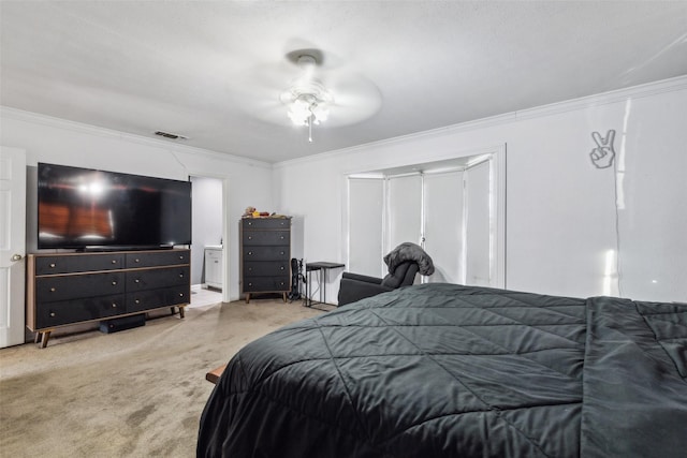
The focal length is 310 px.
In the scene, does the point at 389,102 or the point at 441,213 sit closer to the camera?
the point at 389,102

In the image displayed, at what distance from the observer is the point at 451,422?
72 cm

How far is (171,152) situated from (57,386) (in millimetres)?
3113

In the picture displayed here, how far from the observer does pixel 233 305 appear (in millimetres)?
4852

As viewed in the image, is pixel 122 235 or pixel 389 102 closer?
pixel 389 102

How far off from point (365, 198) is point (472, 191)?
1.60m

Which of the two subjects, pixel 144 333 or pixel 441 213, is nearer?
pixel 144 333

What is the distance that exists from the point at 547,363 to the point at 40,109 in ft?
15.4

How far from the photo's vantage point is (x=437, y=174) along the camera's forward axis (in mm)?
4328

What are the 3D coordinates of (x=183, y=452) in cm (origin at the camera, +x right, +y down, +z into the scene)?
(-86, 120, 164)

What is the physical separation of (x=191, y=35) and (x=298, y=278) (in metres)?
3.91

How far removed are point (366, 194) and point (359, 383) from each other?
406cm

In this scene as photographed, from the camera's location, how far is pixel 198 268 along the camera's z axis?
6414 millimetres

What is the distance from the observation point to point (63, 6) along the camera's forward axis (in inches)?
67.1

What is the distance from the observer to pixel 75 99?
2.89m

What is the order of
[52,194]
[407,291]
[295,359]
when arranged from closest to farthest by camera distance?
[295,359] → [407,291] → [52,194]

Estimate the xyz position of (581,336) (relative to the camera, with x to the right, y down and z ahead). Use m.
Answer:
(0.95, 0.43, 1.21)

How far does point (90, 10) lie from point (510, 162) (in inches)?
143

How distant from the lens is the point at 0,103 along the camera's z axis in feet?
9.87

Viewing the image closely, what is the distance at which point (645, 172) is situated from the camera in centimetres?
262

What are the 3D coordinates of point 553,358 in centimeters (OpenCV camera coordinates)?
(69, 43, 101)

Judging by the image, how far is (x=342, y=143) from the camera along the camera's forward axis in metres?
4.42

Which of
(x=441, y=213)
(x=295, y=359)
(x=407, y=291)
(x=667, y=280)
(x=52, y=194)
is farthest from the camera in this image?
(x=441, y=213)
